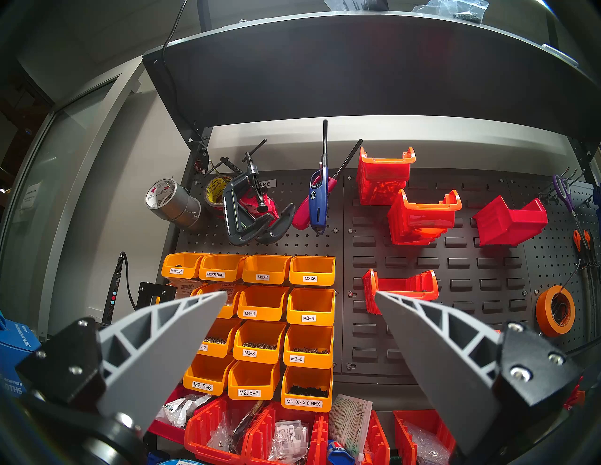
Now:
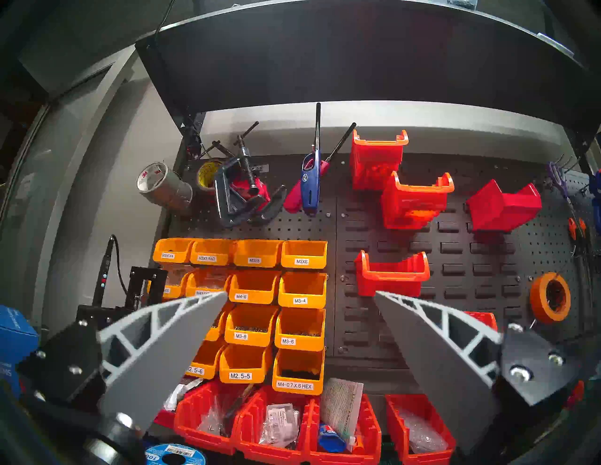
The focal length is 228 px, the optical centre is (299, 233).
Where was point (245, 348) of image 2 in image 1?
[254, 365]
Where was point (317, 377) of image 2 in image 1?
[326, 394]
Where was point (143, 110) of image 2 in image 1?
[150, 122]
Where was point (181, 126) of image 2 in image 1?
[189, 140]
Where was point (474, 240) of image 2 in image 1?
[481, 254]
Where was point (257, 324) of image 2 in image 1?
[265, 341]
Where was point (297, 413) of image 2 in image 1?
[306, 429]
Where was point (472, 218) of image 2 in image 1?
[479, 233]
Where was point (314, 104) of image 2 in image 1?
[321, 121]
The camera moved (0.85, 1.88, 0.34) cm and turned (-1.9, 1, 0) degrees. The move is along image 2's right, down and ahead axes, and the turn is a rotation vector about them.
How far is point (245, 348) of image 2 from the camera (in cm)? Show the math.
Match in image 1: (254, 365)
Lens distortion: too large to triangulate
Depth ≈ 45.2 cm
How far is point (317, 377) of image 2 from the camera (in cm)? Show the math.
Match in image 1: (326, 394)
Lens distortion: too large to triangulate
Depth ≈ 42.0 cm
